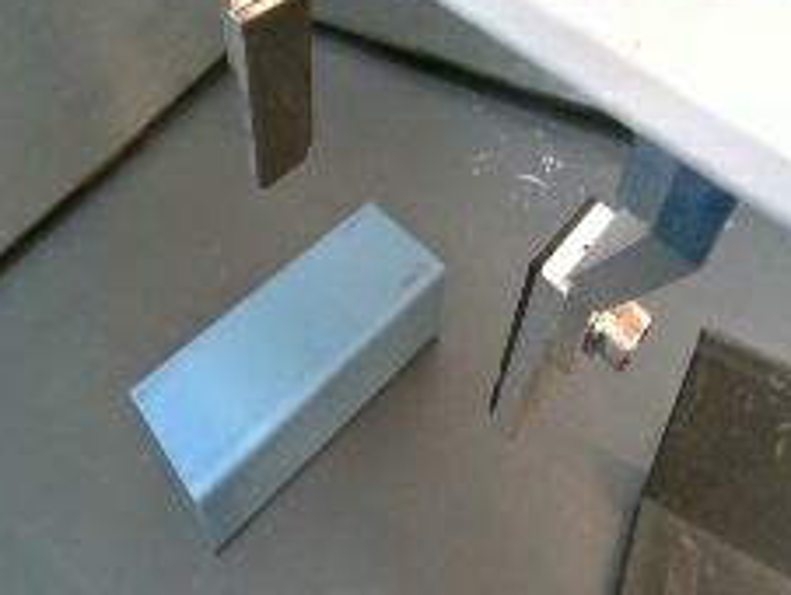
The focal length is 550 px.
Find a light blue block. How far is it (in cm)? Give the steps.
Position in the image: (253, 397)
Endpoints: (176, 469), (410, 238)
Size in pixels = √((410 − 176)² + (469 − 238)²) = 329 px
Actual size ≈ 9.8 cm
Depth = focal length × actual size ÷ size in pixels = 550 × 9.8 ÷ 329 = 16.4 cm
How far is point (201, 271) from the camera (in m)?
0.229
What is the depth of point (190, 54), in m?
0.289
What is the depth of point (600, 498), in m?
0.170
